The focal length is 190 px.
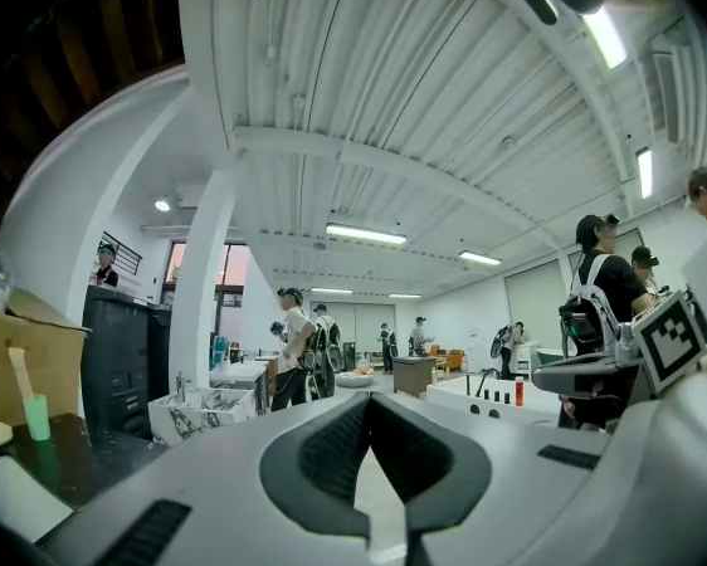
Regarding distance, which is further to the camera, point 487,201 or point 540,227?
point 540,227

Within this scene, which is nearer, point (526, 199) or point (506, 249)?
point (526, 199)

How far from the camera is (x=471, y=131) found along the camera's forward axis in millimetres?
1372

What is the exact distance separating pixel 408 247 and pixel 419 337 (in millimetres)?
2363

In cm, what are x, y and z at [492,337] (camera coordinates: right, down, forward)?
(375.0, 145.2, 425.6)

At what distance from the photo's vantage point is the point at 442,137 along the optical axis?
151.4 centimetres

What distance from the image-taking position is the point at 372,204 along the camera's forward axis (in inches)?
100.67

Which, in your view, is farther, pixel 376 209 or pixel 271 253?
pixel 271 253

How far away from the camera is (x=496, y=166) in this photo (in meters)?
1.697

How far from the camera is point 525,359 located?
10.075ft

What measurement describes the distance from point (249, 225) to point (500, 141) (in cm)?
331.7

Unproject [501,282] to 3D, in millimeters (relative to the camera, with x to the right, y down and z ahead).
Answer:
(3987, -69, 4310)

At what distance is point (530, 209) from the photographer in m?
2.221

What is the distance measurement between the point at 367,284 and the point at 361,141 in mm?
4234

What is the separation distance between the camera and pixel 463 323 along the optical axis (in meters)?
5.215

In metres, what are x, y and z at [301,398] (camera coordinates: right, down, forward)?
(-0.538, 1.141, 1.687)

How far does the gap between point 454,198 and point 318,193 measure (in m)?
1.808

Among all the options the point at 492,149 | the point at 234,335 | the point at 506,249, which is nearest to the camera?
the point at 492,149

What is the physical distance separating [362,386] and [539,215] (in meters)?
5.050

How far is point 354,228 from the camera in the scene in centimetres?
256.5

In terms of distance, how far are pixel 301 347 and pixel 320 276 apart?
3.753 meters

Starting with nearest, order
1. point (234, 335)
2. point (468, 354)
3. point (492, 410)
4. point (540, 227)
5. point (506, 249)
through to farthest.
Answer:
point (492, 410) < point (540, 227) < point (506, 249) < point (468, 354) < point (234, 335)

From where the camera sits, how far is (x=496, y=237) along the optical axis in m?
3.042
